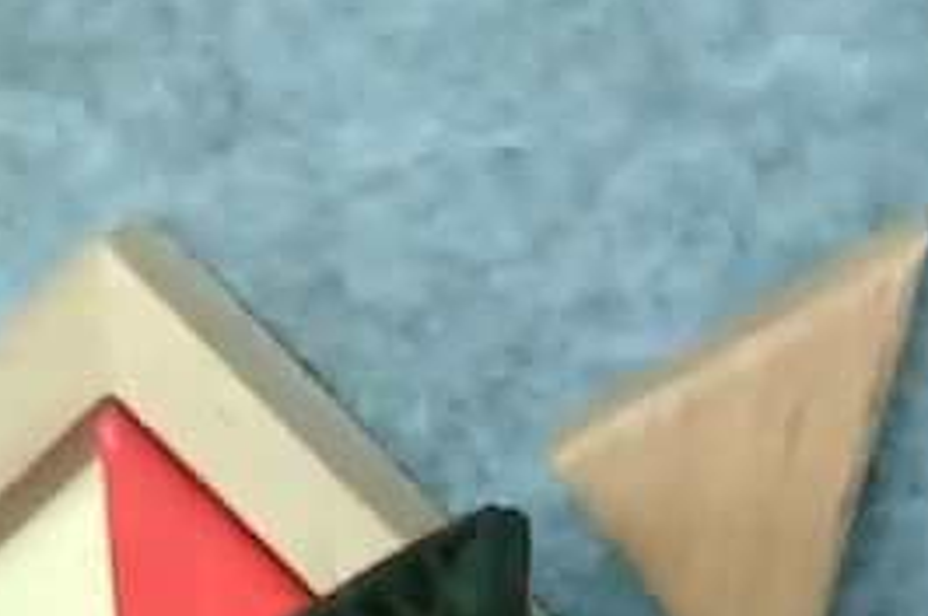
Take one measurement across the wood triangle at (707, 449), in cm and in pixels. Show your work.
Real size ≈ 2.2 cm
Edges: (587, 416), (860, 493)
Size in pixels = √((860 - 587)² + (493 - 416)²) = 284 px
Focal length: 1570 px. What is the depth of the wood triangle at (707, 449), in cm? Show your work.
Distance = focal length · real size / size in pixels = 1570 · 2.2 / 284 = 12.2 cm
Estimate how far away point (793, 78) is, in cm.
12.3
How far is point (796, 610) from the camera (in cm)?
12.6
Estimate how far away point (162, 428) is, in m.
0.13
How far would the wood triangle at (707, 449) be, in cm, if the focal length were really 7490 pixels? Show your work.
Distance = focal length · real size / size in pixels = 7490 · 2.2 / 284 = 58.0 cm
